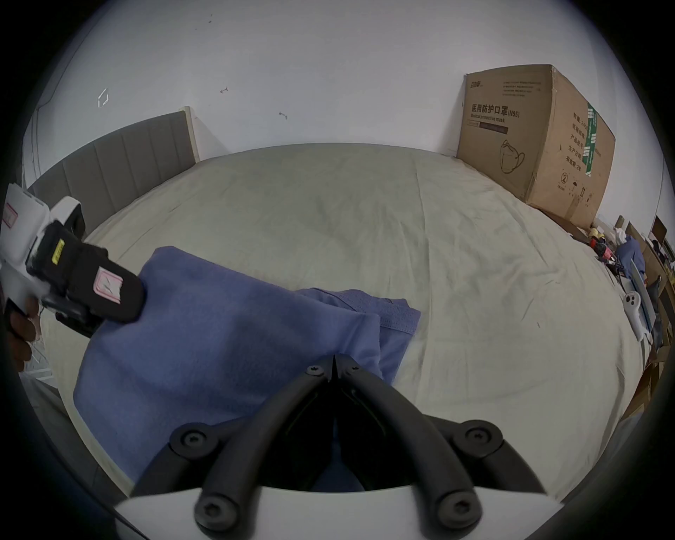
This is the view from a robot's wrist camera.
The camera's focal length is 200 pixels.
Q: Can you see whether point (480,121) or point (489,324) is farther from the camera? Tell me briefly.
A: In this photo, of point (480,121) and point (489,324), the more distant one is point (480,121).
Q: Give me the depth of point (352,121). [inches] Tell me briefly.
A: From the viewpoint of this photo, point (352,121) is 32.0 in away.
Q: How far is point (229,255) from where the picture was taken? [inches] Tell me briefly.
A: Looking through the camera, point (229,255) is about 8.1 in away.
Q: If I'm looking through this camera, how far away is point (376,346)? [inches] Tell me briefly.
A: Point (376,346) lies at roughly 4.6 in from the camera.
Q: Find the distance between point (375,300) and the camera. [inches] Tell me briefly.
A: The distance from the camera to point (375,300) is 5.6 in.
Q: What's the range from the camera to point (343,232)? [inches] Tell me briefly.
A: Point (343,232) has a depth from the camera of 9.2 in.
